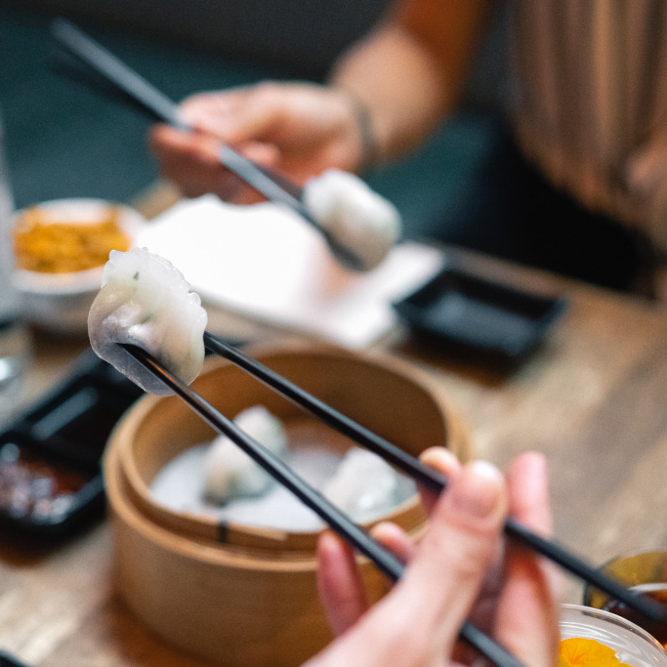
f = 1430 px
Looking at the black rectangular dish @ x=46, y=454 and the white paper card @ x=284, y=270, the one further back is the white paper card.
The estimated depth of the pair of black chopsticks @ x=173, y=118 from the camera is 79 centimeters.
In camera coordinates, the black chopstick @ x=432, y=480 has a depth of 53 centimeters.
